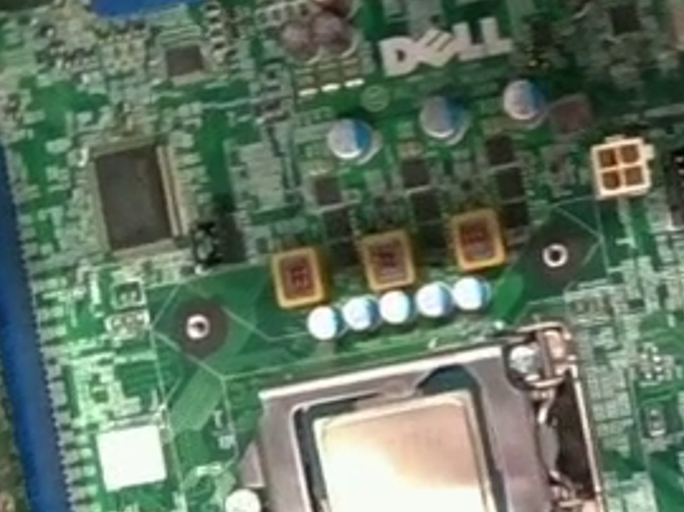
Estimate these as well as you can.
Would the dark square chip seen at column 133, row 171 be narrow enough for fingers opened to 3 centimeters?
yes
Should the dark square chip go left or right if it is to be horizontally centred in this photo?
right
